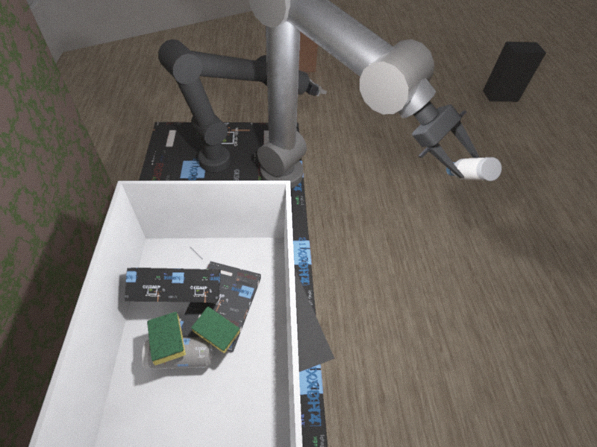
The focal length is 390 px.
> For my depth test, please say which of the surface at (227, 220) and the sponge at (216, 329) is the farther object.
the surface at (227, 220)
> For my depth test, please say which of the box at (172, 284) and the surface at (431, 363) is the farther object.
the surface at (431, 363)
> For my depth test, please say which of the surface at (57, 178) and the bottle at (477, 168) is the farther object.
the surface at (57, 178)
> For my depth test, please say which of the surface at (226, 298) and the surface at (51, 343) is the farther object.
the surface at (51, 343)
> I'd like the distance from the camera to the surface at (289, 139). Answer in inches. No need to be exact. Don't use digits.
forty-three inches
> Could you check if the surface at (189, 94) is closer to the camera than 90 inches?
yep
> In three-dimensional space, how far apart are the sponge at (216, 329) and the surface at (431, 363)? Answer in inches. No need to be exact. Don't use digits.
forty-three inches
